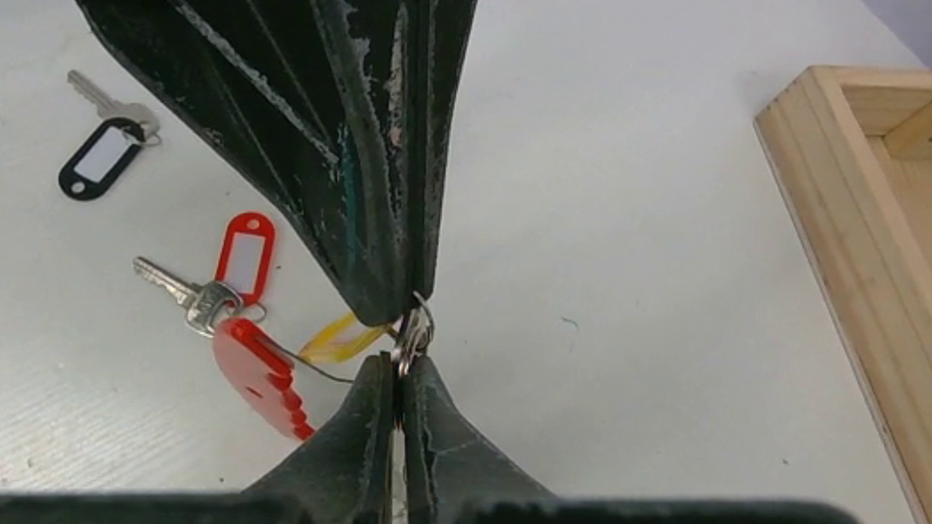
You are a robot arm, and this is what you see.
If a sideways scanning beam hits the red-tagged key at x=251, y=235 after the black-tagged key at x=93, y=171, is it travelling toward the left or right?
Right

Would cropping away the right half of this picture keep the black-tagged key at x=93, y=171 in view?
Yes

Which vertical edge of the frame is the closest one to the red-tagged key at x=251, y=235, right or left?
Left

